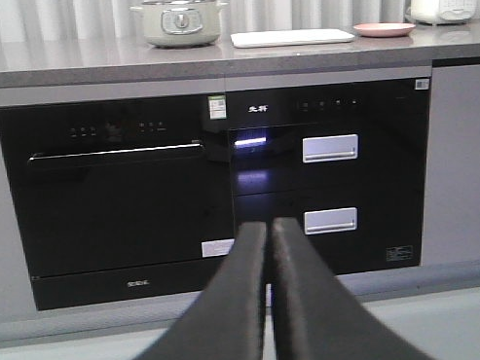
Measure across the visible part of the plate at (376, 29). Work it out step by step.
Real span ≈ 17.6 cm
Edge pixels: (355, 29), (412, 29)
Span in the image = 412 - 355 = 57 px
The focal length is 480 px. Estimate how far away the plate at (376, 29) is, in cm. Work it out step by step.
Depth = focal length * real span / span in the image = 480 * 17.6 / 57 = 148.2 cm
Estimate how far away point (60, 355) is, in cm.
138.4
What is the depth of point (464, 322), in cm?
145.2
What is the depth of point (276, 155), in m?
1.365
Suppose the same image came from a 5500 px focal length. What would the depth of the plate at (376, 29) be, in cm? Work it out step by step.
Depth = focal length * real span / span in the image = 5500 * 17.6 / 57 = 1698.2 cm
